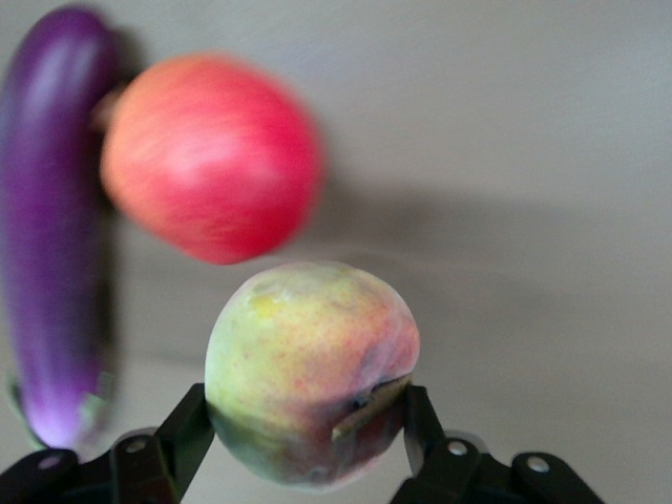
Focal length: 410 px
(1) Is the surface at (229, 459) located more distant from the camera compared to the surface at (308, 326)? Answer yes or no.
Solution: yes
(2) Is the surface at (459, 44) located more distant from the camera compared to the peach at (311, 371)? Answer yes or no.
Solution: yes
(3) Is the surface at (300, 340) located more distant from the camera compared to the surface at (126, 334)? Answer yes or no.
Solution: no
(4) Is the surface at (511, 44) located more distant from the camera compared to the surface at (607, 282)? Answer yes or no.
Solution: no
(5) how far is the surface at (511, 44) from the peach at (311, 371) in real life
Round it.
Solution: The distance is about 7 inches.
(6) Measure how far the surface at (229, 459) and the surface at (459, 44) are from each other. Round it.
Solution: Just about 11 inches.
